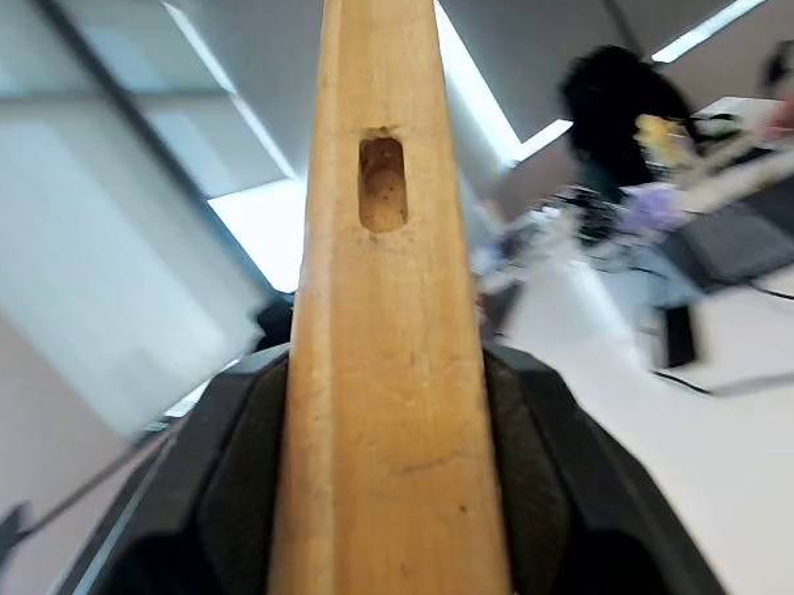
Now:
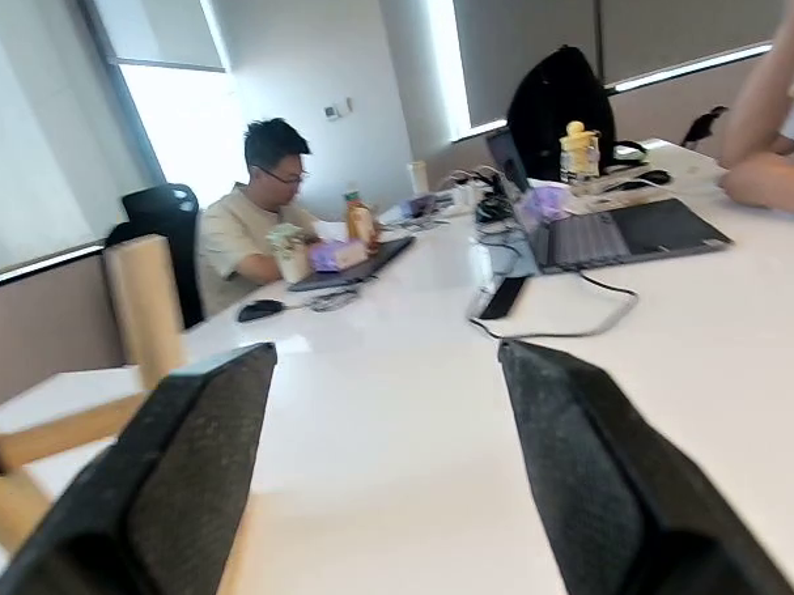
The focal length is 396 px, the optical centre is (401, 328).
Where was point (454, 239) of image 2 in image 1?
[566, 273]
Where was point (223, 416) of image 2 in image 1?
on the gripper
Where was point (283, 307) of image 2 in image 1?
hidden
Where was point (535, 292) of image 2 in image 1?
[711, 321]
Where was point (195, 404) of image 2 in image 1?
on the gripper
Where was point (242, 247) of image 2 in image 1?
hidden
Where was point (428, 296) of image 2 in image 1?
[575, 348]
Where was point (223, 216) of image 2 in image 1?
hidden
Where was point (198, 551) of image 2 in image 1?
on the gripper
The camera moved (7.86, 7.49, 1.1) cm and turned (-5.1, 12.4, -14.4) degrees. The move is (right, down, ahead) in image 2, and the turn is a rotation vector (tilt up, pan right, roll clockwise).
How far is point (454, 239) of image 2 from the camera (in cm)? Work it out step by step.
In image 1: (566, 273)
Lens distortion: small
Corrected for the turn = (566, 273) rotated by (5.1, -12.4, 14.4) degrees = (487, 272)
Disparity in x = 487 − 454 = 33 px
Pixels from centre = 487 − 401 = 86 px
Depth = (focal length × move right − pixels from centre × move ahead) ÷ disparity = (396 × 7.86 − 86 × 1.1) ÷ 33 = (3112.56 − 94.6) ÷ 33 = 3017.96 ÷ 33 = 91.5 cm
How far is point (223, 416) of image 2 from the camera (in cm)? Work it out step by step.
In image 1: it moves with the camera, so can't triangulate
Depth by eye ≈ 7.5 cm
